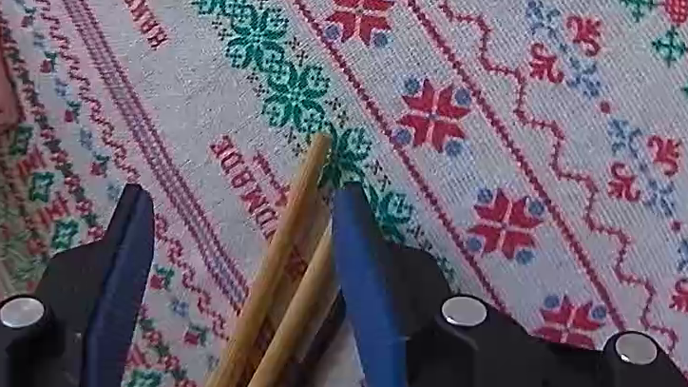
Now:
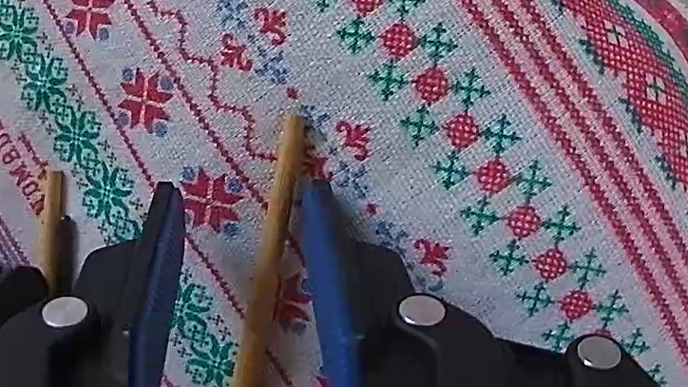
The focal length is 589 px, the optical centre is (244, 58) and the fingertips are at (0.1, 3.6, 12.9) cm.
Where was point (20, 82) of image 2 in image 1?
[260, 94]
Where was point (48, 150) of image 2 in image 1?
[294, 173]
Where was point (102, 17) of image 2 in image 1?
[377, 21]
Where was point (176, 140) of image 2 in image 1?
[472, 159]
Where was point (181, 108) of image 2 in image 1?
[481, 125]
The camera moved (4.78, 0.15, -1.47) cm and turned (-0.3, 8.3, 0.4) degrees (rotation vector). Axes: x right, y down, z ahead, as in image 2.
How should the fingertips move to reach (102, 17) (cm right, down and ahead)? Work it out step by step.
In image 1: (377, 21)
Lens distortion: small
With the camera's turn undone = (377, 21) rotated by (0.3, -8.3, -0.4) degrees = (289, 18)
Disparity in x = 289 − 102 = 187 px
Pixels from centre = 289 − 244 = 45 px
Depth = (focal length × move right − pixels from centre × move ahead) ÷ disparity = (589 × 4.78 − 45 × (-1.47)) ÷ 187 = (2815.42 − (-66.15)) ÷ 187 = 2881.57 ÷ 187 = 15.4 cm
Right of the camera = (x − centre x) × depth ÷ focal length = (102 − 244) × 15.4 ÷ 589 = -3.7 cm
Down from the camera = (y − centre y) × depth ÷ focal length = (17 − 58) × 15.4 ÷ 589 = -1.1 cm
From the fingertips = (right, down, depth) − fingertips = (-3.7, -1.1, 15.4) − (0.1, 3.6, 12.9) = (-3.8, -4.7, 2.5) cm
Between the fingers? no
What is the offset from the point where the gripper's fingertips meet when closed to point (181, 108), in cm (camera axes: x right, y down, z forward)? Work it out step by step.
In image 1: (481, 125)
Lens distortion: large, but it mostly cancels out here
With the camera's turn undone = (481, 125) rotated by (0.3, -8.3, -0.4) degrees = (387, 118)
Disparity in x = 387 − 181 = 206 px
Pixels from centre = 387 − 244 = 143 px
Depth = (focal length × move right − pixels from centre × move ahead) ÷ disparity = (589 × 4.78 − 143 × (-1.47)) ÷ 206 = (2815.42 − (-210.21)) ÷ 206 = 3025.63 ÷ 206 = 14.7 cm
Right of the camera = (x − centre x) × depth ÷ focal length = (181 − 244) × 14.7 ÷ 589 = -1.6 cm
Down from the camera = (y − centre y) × depth ÷ focal length = (108 − 58) × 14.7 ÷ 589 = 1.2 cm
From the fingertips = (right, down, depth) − fingertips = (-1.6, 1.2, 14.7) − (0.1, 3.6, 12.9) = (-1.7, -2.4, 1.8) cm
Between the fingers? no
